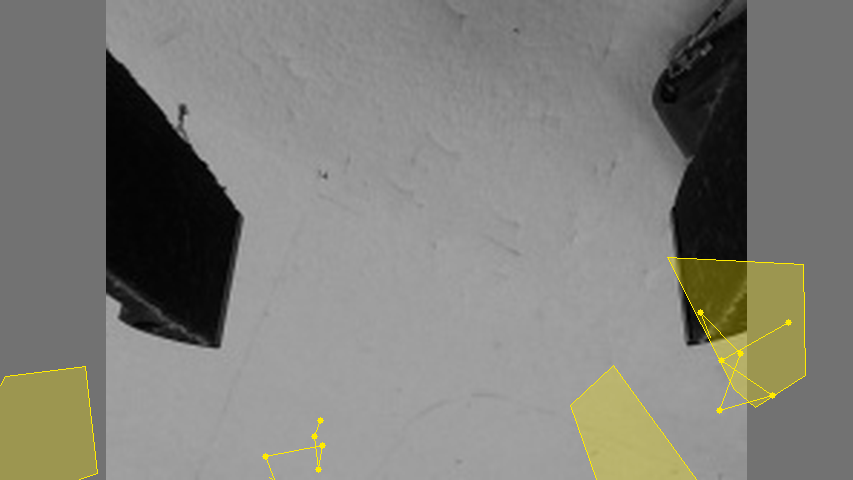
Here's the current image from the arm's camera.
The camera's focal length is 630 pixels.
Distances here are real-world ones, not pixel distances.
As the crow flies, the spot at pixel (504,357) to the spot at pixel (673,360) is 6 centimeters.
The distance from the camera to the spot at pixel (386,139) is 18 centimeters.
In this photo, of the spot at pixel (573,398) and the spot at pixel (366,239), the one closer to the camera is the spot at pixel (366,239).
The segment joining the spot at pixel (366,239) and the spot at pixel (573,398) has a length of 10 centimeters.
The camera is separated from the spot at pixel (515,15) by 16 centimeters.
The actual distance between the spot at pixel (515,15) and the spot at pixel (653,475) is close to 21 centimeters.
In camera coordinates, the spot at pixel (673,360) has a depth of 22 centimeters.
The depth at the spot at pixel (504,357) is 23 centimeters.
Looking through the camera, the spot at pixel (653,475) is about 26 centimeters away.
